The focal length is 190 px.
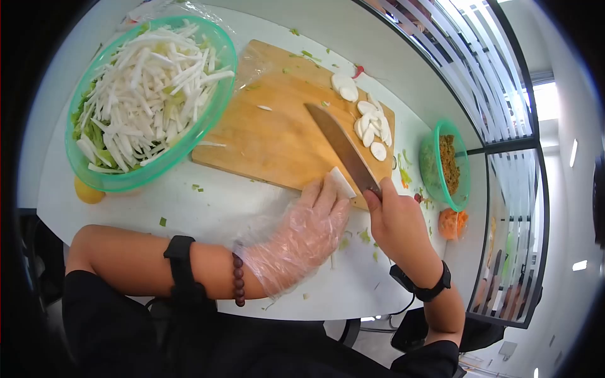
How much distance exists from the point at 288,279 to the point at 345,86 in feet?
0.999

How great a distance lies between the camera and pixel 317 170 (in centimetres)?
26.4

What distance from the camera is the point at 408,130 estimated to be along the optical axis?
1.327 ft

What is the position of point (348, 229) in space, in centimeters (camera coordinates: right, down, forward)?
(5.8, 4.9, 31.0)

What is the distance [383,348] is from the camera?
1383 mm

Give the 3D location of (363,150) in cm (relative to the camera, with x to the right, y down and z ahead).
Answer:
(8.1, -8.0, 30.2)

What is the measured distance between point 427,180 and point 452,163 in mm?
144

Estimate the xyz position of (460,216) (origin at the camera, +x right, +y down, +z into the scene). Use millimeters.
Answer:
(386, 42, 400)

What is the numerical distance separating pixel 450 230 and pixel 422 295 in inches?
10.61

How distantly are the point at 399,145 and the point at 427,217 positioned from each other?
0.632ft

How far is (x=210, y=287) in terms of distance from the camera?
148mm

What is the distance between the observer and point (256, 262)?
16.7cm

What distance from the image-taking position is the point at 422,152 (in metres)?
0.389

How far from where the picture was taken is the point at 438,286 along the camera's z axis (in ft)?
0.730

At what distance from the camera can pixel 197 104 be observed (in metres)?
0.143

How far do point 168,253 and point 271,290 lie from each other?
0.340ft

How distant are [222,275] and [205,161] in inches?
5.12

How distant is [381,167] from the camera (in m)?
0.322
